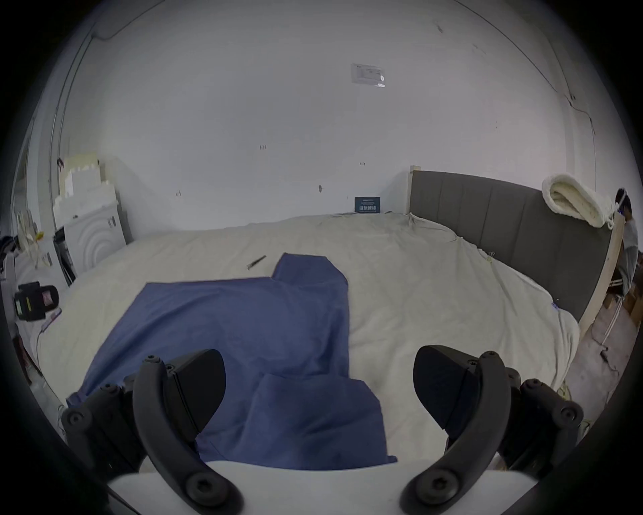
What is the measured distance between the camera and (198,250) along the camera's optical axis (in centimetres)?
73.2

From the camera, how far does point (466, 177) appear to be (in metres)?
0.601

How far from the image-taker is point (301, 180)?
1.103m

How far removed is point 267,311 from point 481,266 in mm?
650

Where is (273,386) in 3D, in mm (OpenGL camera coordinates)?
(-68, -179, -222)

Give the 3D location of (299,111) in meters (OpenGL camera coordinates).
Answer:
(-0.134, 0.876, -0.915)

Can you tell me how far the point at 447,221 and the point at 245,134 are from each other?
1211mm

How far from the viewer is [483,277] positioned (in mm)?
429

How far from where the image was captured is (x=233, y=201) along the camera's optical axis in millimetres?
1101

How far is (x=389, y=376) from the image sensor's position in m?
0.249

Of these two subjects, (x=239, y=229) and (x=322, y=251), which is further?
(x=239, y=229)

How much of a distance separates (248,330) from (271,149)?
3.428 ft

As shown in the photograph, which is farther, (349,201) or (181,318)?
(349,201)

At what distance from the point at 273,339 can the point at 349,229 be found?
66.5cm

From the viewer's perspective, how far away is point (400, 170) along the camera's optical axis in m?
1.116

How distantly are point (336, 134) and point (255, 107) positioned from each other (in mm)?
530

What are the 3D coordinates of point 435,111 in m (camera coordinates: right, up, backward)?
(0.809, 1.041, -0.926)

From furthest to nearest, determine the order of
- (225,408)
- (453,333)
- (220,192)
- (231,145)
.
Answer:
(220,192)
(231,145)
(453,333)
(225,408)

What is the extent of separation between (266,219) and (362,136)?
806 mm

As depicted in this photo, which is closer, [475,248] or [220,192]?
[475,248]

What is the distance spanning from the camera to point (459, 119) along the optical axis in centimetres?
93.7

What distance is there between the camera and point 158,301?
0.392 metres

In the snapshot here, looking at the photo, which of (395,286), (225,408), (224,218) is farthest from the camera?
(224,218)
